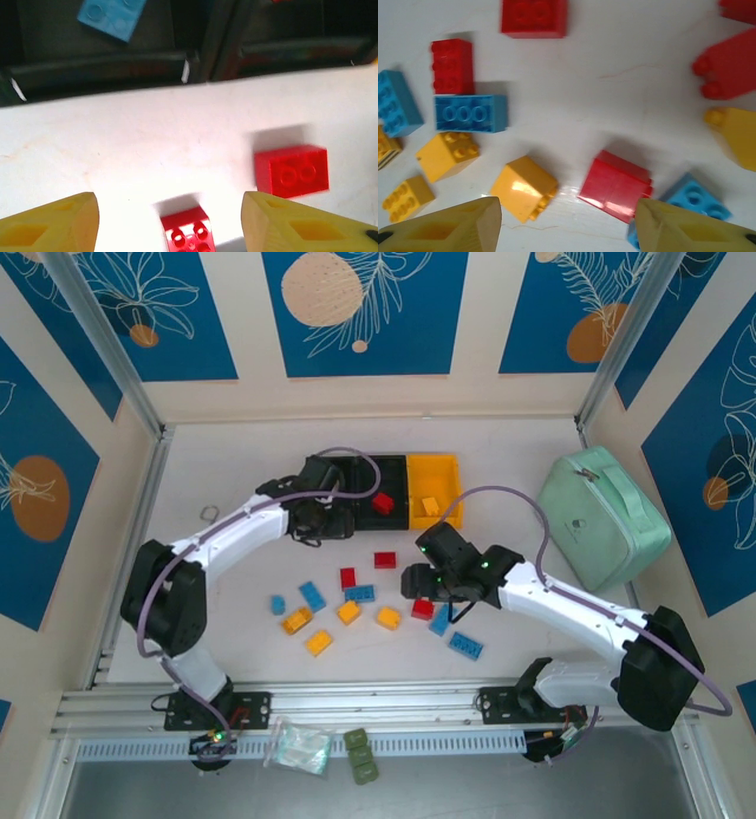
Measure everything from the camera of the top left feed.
**Do you need to move left to be aligned with the studs-up red brick at pixel (185, 242)? Format: JSON**
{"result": false}

**What is the separation between the fingertips and the blue brick at pixel (113, 5) (m)? Format: JSON**
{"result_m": 0.118}

**The studs-up red brick at pixel (185, 242): how far in front of the fingers, along the direction the hand points (m)? Format: JSON**
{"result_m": 0.049}

**Looking at the wrist feed, should the fingers be moved up or down to point at the studs-up red brick at pixel (185, 242)? Format: JSON**
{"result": "down"}

